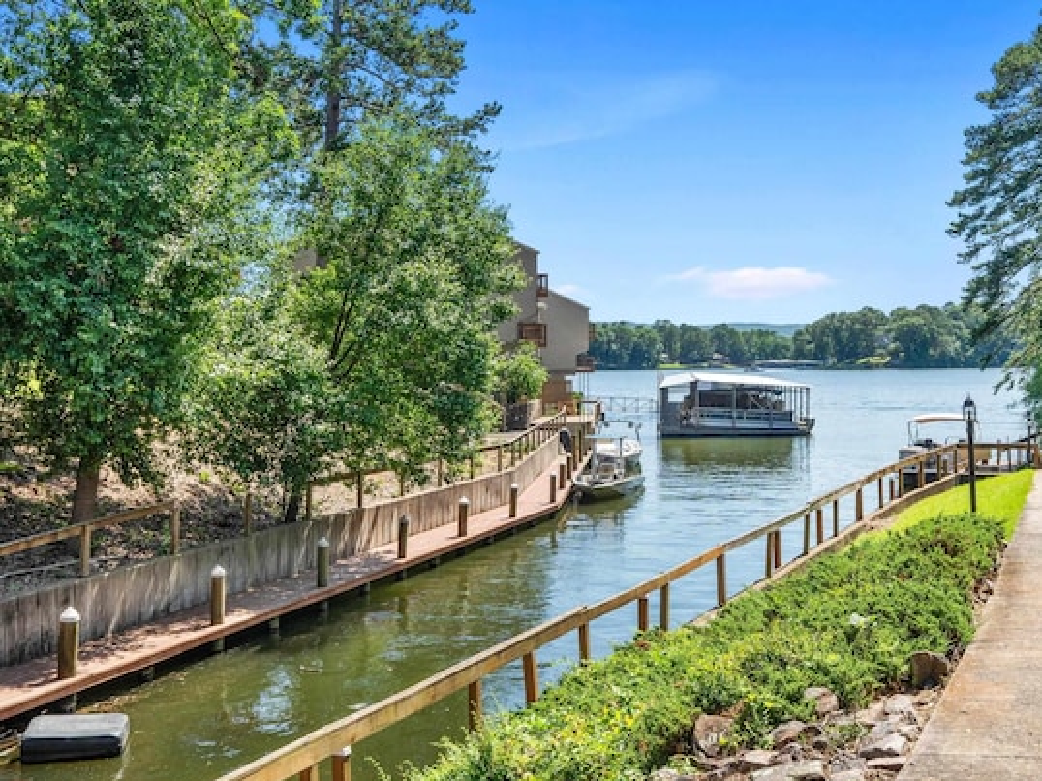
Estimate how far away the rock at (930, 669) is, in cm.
823.4
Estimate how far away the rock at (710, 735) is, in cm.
731.2
